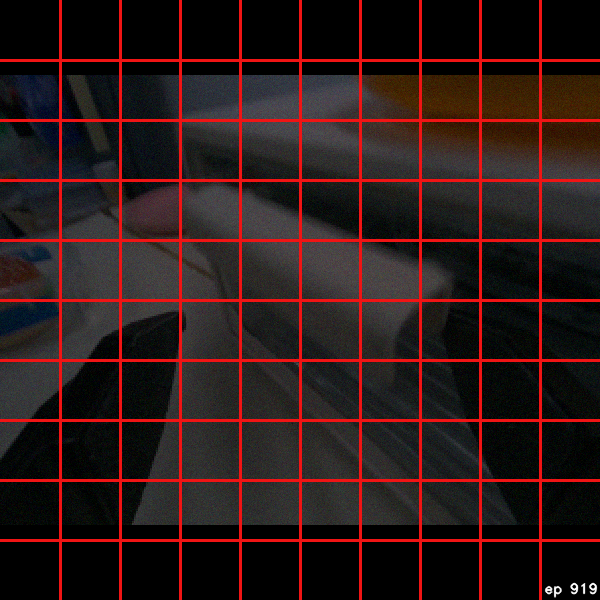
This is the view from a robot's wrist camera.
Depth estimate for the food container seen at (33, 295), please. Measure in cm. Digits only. 32.3
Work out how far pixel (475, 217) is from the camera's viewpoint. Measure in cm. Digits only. 9.6
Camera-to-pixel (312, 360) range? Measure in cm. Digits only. 24.5
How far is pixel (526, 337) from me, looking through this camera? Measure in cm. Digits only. 7.2
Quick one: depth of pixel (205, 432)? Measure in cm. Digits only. 24.9
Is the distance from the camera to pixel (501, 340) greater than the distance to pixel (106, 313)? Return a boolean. false
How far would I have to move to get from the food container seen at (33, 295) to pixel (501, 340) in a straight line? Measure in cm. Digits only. 36.8
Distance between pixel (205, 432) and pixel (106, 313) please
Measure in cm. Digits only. 20.4
